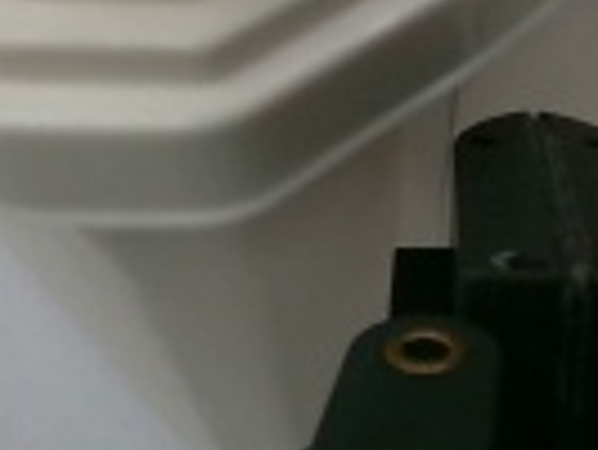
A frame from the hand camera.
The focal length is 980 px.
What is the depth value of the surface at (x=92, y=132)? About 6.7 cm.
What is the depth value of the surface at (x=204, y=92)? About 6.8 cm.
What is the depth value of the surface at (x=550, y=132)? About 9.7 cm.
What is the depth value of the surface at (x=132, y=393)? About 19.9 cm.
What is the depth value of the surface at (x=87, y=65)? About 6.8 cm.
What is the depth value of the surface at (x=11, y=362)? About 20.7 cm.
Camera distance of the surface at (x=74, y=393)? About 20.2 cm.
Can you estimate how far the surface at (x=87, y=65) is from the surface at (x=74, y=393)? About 14.3 cm.
